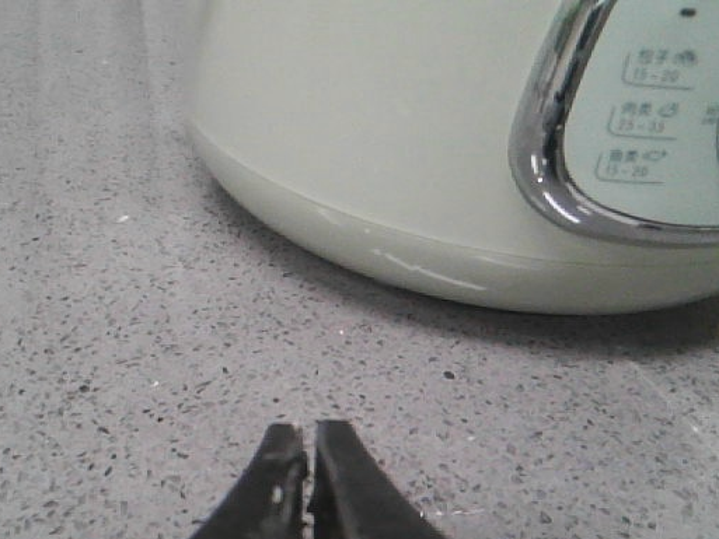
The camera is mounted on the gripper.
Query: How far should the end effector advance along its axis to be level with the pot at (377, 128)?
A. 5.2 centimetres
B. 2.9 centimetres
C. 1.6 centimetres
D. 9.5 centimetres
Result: D
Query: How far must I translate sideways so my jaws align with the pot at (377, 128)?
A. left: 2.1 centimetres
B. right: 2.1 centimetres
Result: B
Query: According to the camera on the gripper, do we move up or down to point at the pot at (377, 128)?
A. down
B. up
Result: B
